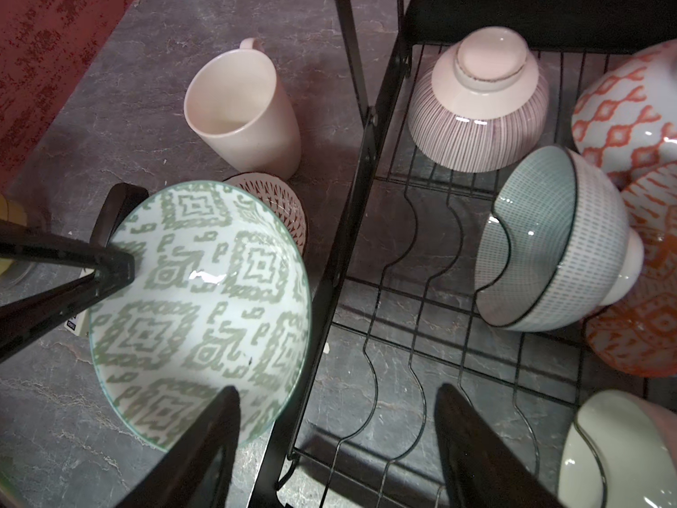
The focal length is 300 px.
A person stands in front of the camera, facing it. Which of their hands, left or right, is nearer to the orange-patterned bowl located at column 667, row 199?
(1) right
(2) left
2
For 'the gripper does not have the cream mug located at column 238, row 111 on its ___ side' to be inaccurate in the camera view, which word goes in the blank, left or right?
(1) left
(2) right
1
